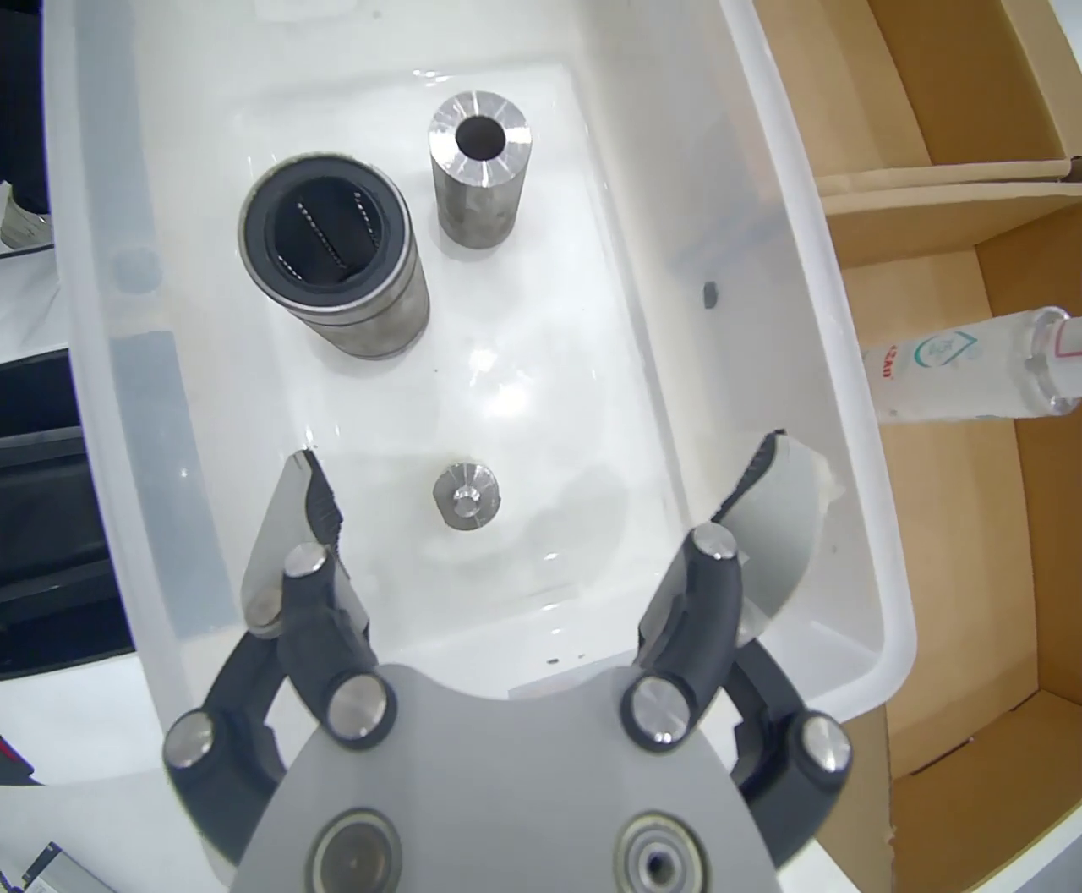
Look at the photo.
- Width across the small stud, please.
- 2.3 centimetres
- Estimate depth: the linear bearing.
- 15.9 centimetres
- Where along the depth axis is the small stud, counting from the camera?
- 14.3 centimetres
